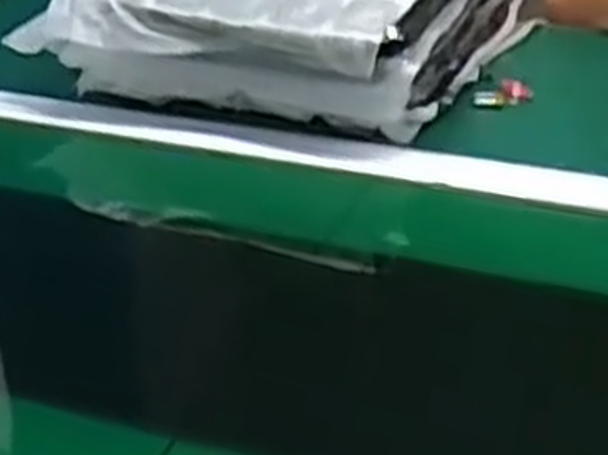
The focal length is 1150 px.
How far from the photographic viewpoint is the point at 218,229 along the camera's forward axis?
0.911 meters

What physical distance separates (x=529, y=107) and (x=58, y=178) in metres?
0.369

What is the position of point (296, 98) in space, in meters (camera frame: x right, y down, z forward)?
(-0.006, -0.094, 0.845)

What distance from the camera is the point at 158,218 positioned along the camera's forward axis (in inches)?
35.43

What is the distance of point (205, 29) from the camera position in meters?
0.841

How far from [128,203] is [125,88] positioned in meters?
0.090

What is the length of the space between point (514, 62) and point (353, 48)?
228mm

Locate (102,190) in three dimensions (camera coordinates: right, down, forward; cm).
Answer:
(-16.1, -3.0, 91.0)

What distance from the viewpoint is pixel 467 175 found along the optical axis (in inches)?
31.27

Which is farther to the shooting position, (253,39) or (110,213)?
(110,213)

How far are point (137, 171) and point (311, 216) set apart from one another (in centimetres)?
14.3

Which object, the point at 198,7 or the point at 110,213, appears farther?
the point at 110,213

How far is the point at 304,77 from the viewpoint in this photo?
0.828 m

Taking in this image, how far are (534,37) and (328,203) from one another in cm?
26.4

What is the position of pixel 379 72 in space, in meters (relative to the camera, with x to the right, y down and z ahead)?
(0.051, -0.105, 0.792)

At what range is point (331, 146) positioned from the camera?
860 mm

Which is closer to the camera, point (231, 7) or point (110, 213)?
point (231, 7)

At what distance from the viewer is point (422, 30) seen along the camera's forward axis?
32.03 inches

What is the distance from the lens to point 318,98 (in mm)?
837

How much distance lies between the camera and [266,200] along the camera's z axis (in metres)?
0.895

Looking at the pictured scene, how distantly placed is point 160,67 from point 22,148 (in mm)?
130
